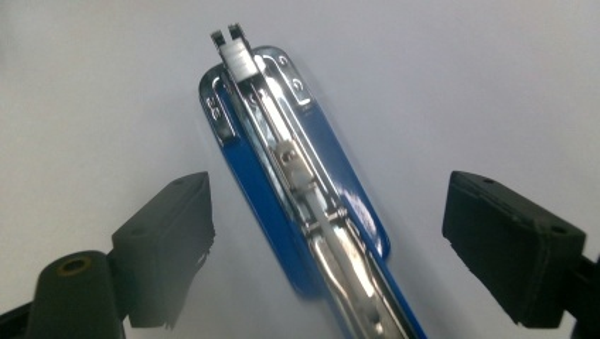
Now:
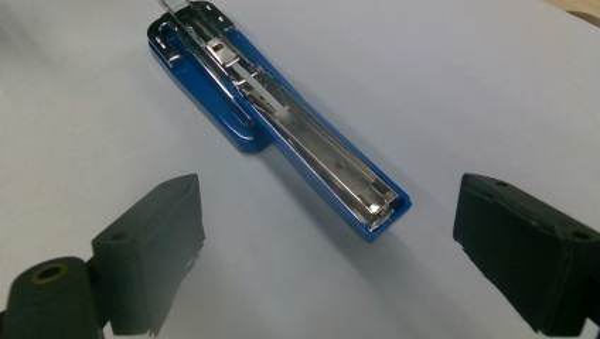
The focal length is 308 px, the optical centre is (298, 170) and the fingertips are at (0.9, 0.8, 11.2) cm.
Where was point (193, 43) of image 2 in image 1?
[255, 131]
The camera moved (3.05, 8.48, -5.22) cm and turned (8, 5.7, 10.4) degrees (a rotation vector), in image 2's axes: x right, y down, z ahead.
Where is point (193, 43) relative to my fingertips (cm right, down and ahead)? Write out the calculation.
Same point in image 1: (255, 131)
Lens distortion: small
Corrected for the turn = (255, 131) rotated by (-8, -5.7, -10.4) degrees = (221, 185)
Shift in y = 185 − 43 = 142 px
Pixels from centre = 185 − 170 = 15 px
Depth = (focal length × move down − pixels from centre × move ahead) / shift = (308 × 8.48 − 15 × (-5.22)) / 142 = (2611.84 − (-78.3)) / 142 = 2690.14 / 142 = 18.9 cm
Right of the camera = (x − centre x) × depth / focal length = (193 − 298) × 18.9 / 308 = -6.4 cm
Down from the camera = (y − centre y) × depth / focal length = (43 − 170) × 18.9 / 308 = -7.8 cm
From the fingertips = (right, down, depth) − fingertips = (-6.4, -7.8, 18.9) − (0.9, 0.8, 11.2) = (-7.3, -8.6, 7.7) cm
If I closed now, would that point be between the fingertips? no
